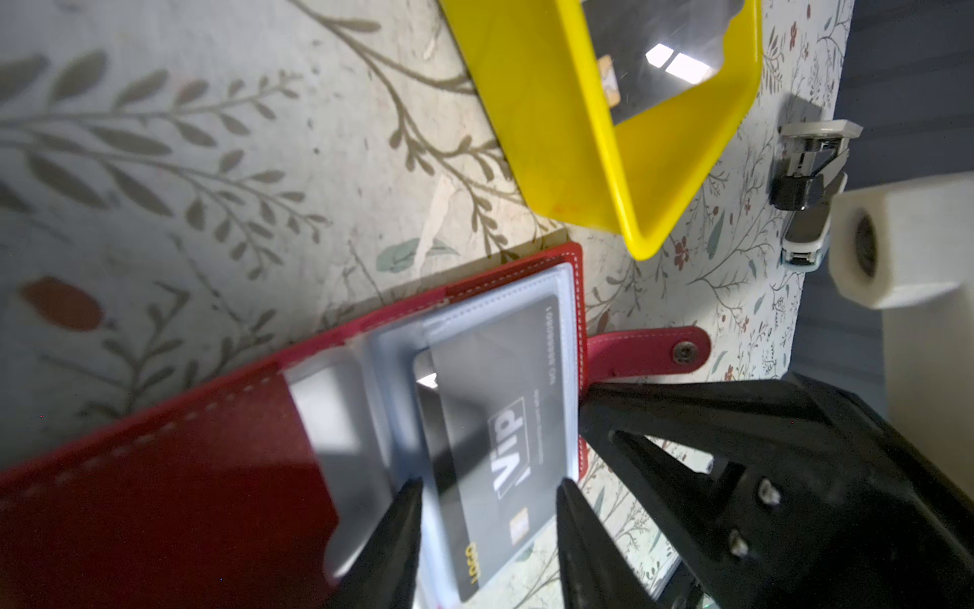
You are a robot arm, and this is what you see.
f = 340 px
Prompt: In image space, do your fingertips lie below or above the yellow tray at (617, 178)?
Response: below

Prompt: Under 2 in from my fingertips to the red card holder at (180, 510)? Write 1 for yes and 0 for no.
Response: 0

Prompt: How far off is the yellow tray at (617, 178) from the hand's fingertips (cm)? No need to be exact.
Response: 8 cm

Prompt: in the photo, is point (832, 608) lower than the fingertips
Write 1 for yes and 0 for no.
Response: 1

